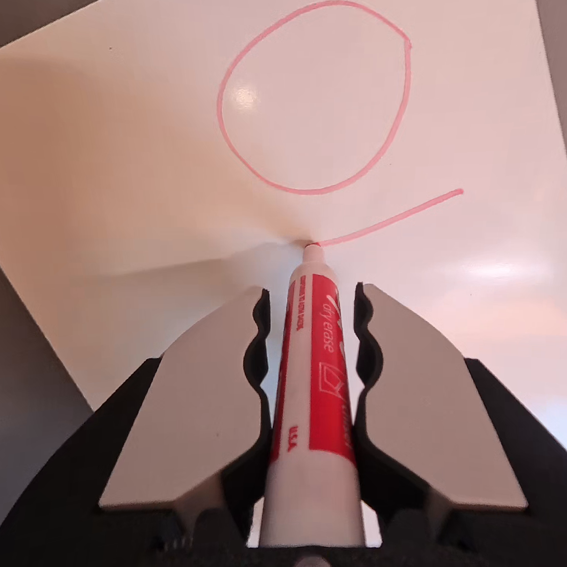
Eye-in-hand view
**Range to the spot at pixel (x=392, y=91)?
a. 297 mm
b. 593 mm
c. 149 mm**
c. 149 mm

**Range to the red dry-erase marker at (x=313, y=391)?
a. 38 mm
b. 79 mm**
b. 79 mm

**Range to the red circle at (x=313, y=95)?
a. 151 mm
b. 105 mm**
a. 151 mm

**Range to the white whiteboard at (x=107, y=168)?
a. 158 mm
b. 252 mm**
a. 158 mm

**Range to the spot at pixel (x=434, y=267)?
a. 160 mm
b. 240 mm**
a. 160 mm

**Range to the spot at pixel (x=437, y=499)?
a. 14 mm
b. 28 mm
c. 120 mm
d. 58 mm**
d. 58 mm

